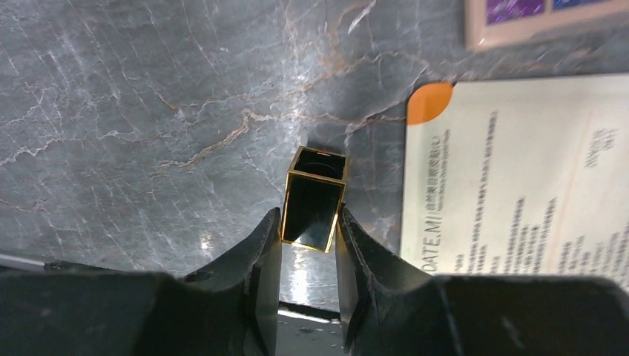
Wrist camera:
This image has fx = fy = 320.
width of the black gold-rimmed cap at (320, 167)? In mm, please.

21 millimetres

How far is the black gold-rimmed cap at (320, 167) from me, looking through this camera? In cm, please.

12.8 centimetres

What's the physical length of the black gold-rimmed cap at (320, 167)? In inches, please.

1.6 inches

